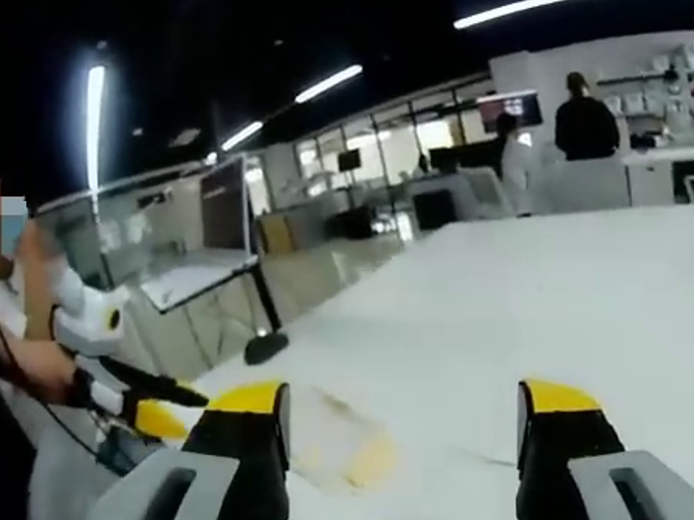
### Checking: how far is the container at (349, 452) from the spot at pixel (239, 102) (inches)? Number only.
203.0

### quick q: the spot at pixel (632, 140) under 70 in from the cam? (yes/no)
No

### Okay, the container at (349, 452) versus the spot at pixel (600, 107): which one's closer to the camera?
container at (349, 452)

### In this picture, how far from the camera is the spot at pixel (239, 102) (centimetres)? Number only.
445.4

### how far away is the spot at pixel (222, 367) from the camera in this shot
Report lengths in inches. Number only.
23.6

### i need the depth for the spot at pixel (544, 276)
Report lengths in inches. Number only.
23.0

